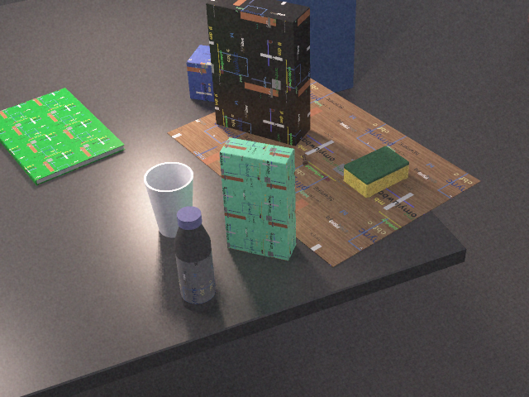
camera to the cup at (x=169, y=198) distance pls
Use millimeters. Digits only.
1146

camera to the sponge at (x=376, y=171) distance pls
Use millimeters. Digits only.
1255

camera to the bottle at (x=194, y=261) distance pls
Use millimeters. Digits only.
1030

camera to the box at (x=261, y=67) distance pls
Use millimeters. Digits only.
1307

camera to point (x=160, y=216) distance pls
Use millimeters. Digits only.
1176

